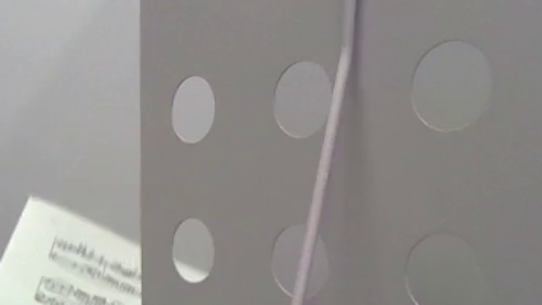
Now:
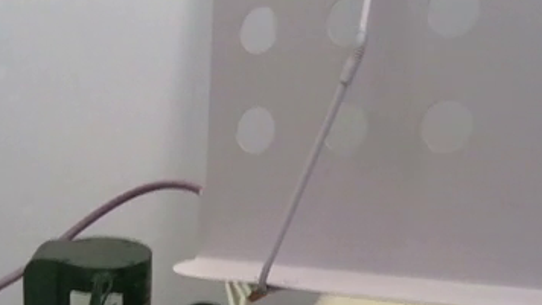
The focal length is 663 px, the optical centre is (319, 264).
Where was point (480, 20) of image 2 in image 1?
[483, 304]
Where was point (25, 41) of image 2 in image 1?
[79, 114]
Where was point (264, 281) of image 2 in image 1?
moved
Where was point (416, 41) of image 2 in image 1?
out of view
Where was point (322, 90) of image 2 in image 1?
out of view
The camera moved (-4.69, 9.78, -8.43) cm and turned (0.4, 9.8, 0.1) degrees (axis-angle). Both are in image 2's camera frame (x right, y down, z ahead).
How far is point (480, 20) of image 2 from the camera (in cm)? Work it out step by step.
Match in image 1: (483, 304)
Lens distortion: small
Corrected for the turn = (483, 304) rotated by (-0.4, -9.8, -0.1) degrees = (367, 307)
Disparity in y = 307 − 20 = 287 px
Pixels from centre = 307 − 264 = 43 px
Depth = (focal length × move down − pixels from centre × move ahead) / disparity = (663 × 9.78 − 43 × (-8.43)) / 287 = (6484.14 − (-362.49)) / 287 = 6846.63 / 287 = 23.9 cm
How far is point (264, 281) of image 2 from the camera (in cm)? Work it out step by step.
Match in image 1: it moved, so can't triangulate
Depth by eye ≈ 27.3 cm
